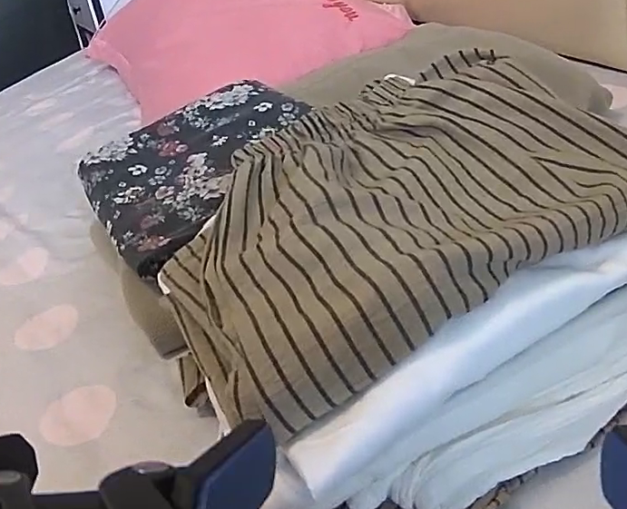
1. How much distance separates the camera from the spot at (x=176, y=339)? Roughly is fine.
54 cm.
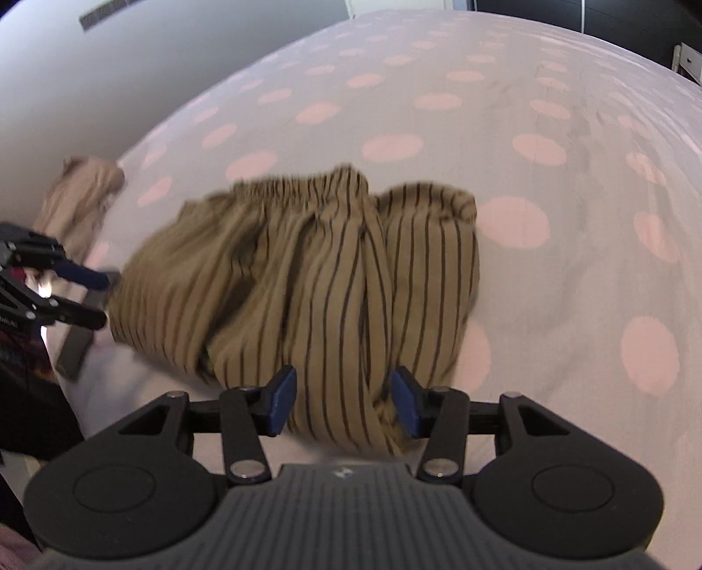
2. How much distance separates the camera from the spot at (x=610, y=216)? Roughly is fine.
25 cm.
